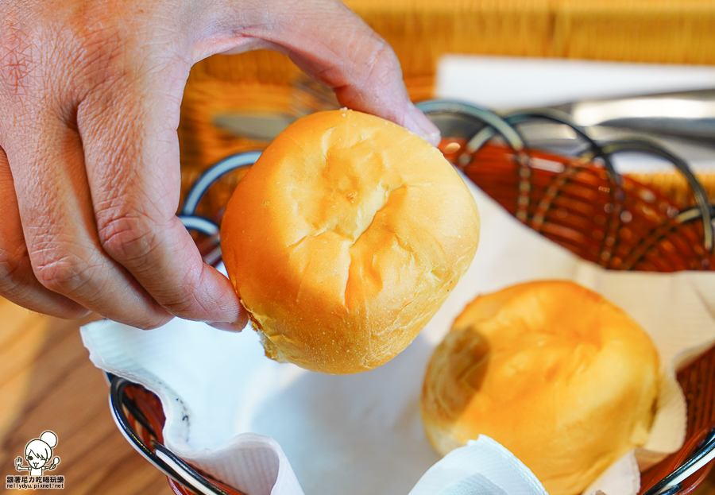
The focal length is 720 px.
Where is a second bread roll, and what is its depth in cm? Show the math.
Pixel: (347, 241)
Endpoints: (280, 360), (407, 131)
Size in the image = sqrt((407 - 280)^2 + (360 - 131)^2) = 262 px
Real size: about 7.5 cm
Depth = focal length * real size / size in the image = 720 * 7.5 / 262 = 20.6 cm
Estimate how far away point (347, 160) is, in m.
0.214
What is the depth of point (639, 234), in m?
0.309
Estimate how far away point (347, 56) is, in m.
0.228
